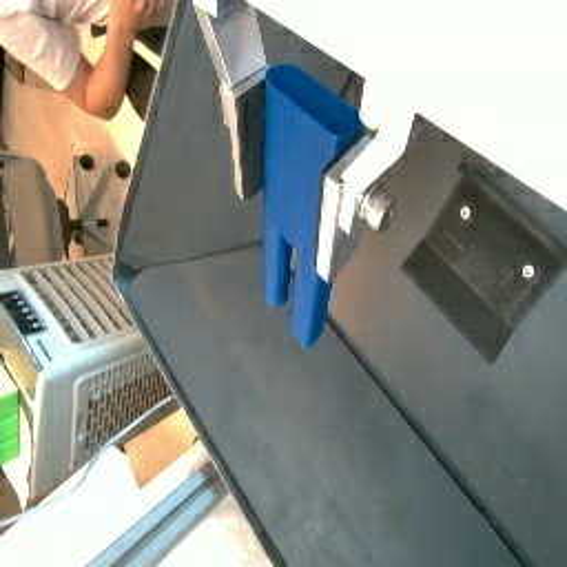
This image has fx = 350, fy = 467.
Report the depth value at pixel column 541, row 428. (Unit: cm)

37.0

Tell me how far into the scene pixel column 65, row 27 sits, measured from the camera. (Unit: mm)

770

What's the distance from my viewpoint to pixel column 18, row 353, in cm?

94.6

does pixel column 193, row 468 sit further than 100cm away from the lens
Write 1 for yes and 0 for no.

0

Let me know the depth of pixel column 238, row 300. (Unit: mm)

518

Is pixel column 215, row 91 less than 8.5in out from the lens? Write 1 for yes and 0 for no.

0

